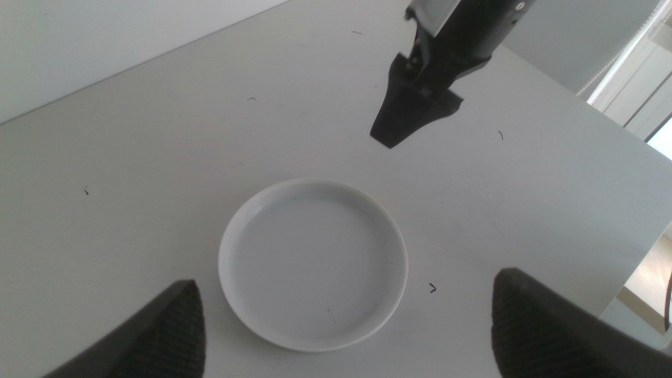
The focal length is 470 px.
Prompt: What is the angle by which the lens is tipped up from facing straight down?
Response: 38°

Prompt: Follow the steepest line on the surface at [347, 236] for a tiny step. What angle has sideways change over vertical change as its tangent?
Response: 87°

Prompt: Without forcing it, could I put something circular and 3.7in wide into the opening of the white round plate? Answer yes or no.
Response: yes

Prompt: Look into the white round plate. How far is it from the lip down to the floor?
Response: 0.8in

